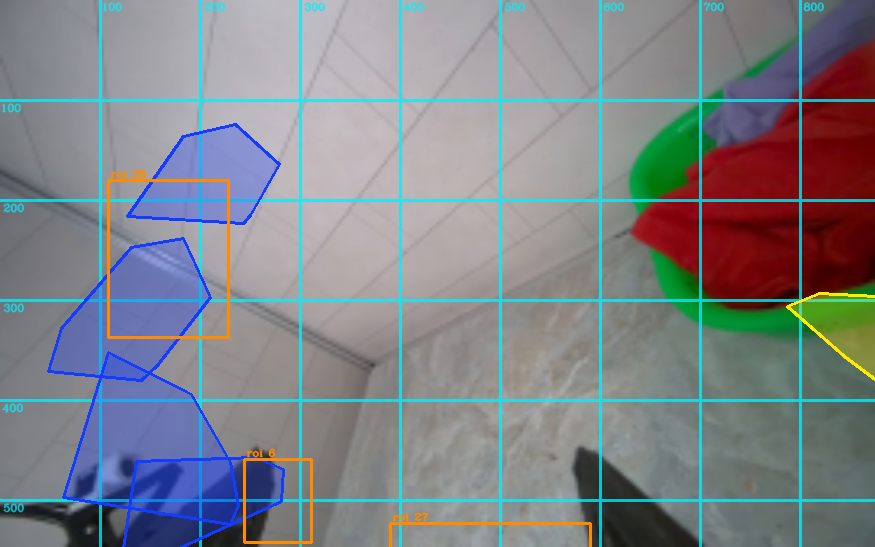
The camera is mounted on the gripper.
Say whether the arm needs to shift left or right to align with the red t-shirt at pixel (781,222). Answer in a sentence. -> Relative to my fingers, the red t-shirt at pixel (781,222) is on my right.
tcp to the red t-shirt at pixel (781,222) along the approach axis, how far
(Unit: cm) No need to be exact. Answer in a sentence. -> In the gripper's forward direction, the gap from the tips to the red t-shirt at pixel (781,222) measures 20 cm.
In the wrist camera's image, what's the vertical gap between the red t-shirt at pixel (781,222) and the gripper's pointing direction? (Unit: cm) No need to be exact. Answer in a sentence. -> In the gripper frame, the vertical correction needed to align with the red t-shirt at pixel (781,222) is 2 cm up.
